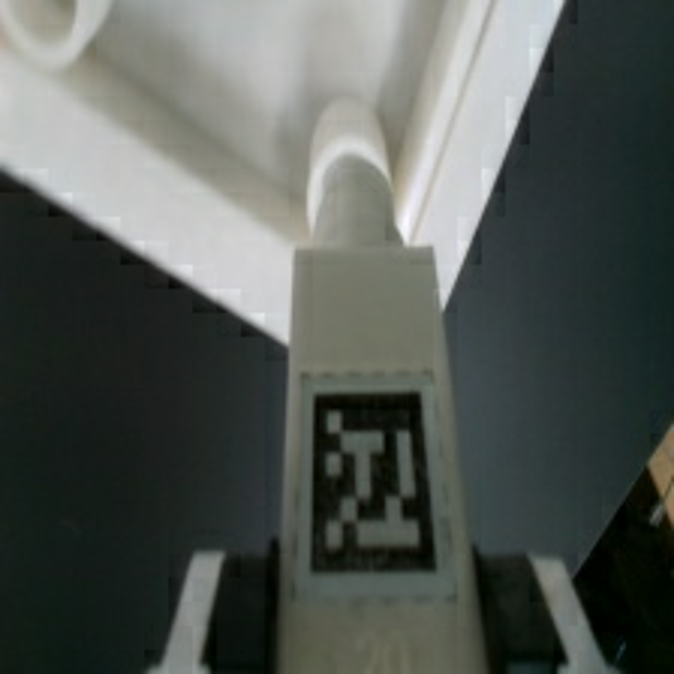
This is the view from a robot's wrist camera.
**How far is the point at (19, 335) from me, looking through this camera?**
23.2 centimetres.

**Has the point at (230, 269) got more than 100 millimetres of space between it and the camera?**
Yes.

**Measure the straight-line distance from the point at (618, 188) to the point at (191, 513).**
23.6 centimetres.

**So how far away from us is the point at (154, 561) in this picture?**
28.4 centimetres.

